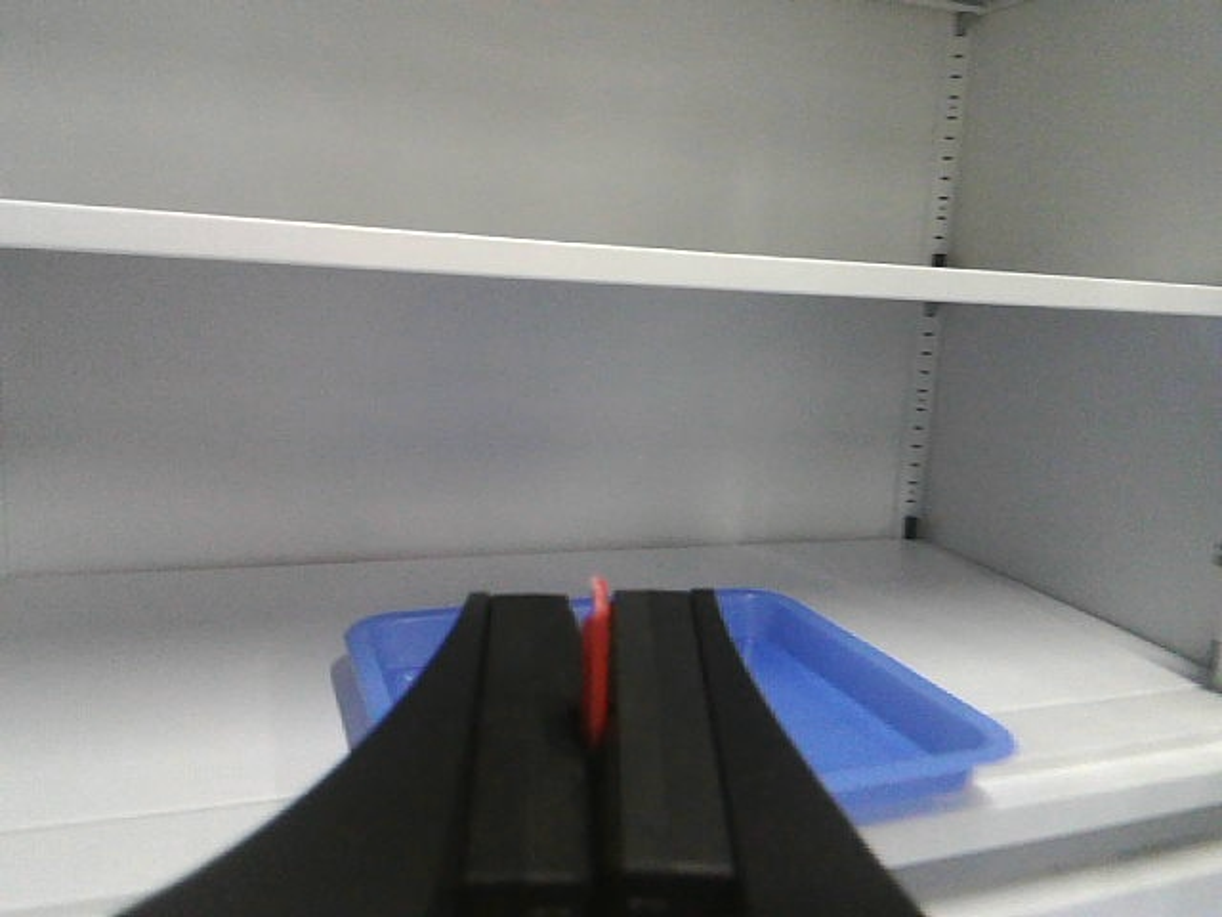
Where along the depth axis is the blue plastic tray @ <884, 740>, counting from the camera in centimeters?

56.2

